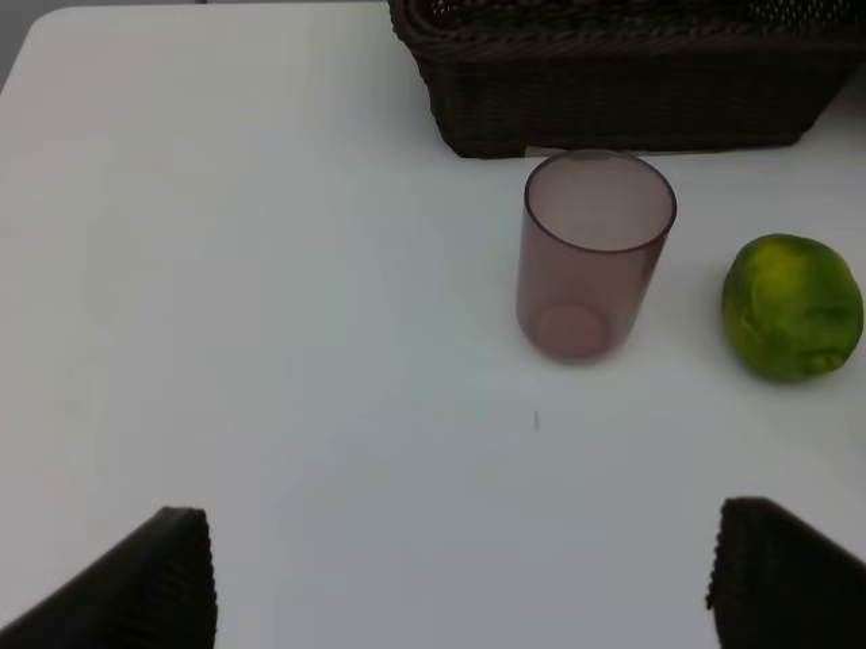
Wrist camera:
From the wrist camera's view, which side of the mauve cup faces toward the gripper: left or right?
left

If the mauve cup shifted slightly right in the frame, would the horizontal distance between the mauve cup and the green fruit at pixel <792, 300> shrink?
yes

